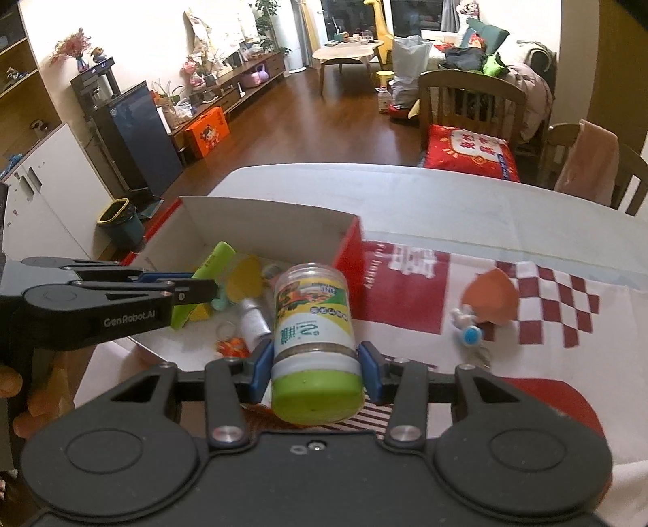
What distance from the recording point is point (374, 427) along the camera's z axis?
0.269 m

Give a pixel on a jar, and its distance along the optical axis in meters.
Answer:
(312, 336), 0.122 meters

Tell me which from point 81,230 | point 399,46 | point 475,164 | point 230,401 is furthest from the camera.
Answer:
point 399,46

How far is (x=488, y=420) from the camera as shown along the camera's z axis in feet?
0.182

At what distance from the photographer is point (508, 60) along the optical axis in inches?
48.14

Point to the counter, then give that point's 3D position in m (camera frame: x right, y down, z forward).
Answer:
[405, 190], at (0.148, -0.148, 0.486)

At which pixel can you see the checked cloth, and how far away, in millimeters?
[546,300], 300 millimeters

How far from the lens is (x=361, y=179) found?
52.3 centimetres

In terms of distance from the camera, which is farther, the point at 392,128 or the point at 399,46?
the point at 392,128

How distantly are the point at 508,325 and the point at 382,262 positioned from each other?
0.185 meters

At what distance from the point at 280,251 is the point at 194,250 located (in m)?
0.158

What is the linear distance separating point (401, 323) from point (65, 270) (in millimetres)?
329

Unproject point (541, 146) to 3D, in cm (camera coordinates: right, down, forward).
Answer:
(144.0, -84.6, 141.5)

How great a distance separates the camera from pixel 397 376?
9.9cm

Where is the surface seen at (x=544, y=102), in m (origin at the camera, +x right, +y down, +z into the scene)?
(1.299, -1.001, 1.137)

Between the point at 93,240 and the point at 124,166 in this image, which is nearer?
the point at 93,240

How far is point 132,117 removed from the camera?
163.5 centimetres

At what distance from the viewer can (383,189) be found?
0.496 m

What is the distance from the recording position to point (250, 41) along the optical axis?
9.665ft

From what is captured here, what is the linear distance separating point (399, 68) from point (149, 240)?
92.19 inches
